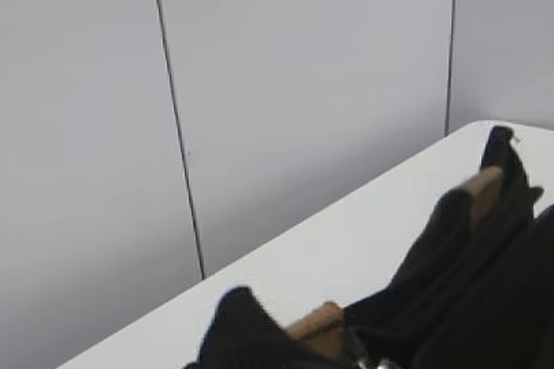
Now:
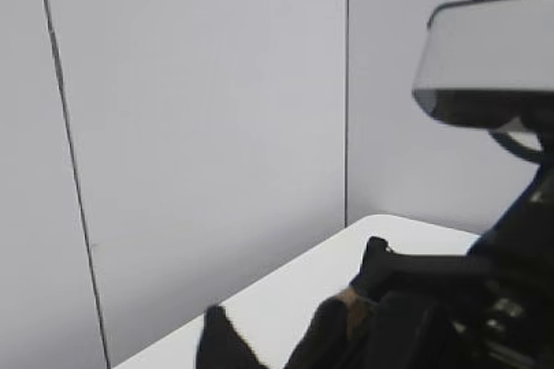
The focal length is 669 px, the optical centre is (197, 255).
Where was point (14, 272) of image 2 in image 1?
[112, 179]
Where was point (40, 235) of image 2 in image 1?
[136, 142]
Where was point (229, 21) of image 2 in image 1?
out of view
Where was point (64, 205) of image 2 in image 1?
[160, 111]
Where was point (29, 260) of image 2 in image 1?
[126, 167]
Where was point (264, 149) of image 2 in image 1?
[364, 52]
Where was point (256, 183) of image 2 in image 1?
[354, 89]
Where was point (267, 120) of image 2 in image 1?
[368, 20]
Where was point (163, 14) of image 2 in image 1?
out of view
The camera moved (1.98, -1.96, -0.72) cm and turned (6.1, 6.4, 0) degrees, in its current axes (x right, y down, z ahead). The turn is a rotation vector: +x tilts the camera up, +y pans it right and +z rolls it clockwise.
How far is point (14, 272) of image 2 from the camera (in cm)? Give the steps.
Match in image 1: (112, 179)
Lens distortion: small
Corrected for the turn = (112, 179) rotated by (-6.1, -6.4, 0) degrees = (35, 250)
Shift in y = 250 - 272 = -22 px
Pixels from centre = 250 - 255 = -5 px
Depth = (focal length × move down - pixels from centre × move ahead) / shift = (669 × (-1.96) - (-5) × (-0.72)) / (-22) = (-1311.24 - 3.6) / (-22) = -1314.84 / (-22) = 59.8 cm
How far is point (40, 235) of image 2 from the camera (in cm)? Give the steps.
Match in image 1: (136, 142)
Lens distortion: small
Corrected for the turn = (136, 142) rotated by (-6.1, -6.4, 0) degrees = (61, 213)
Shift in y = 213 - 235 = -22 px
Pixels from centre = 213 - 255 = -42 px
Depth = (focal length × move down - pixels from centre × move ahead) / shift = (669 × (-1.96) - (-42) × (-0.72)) / (-22) = (-1311.24 - 30.24) / (-22) = -1341.48 / (-22) = 61.0 cm
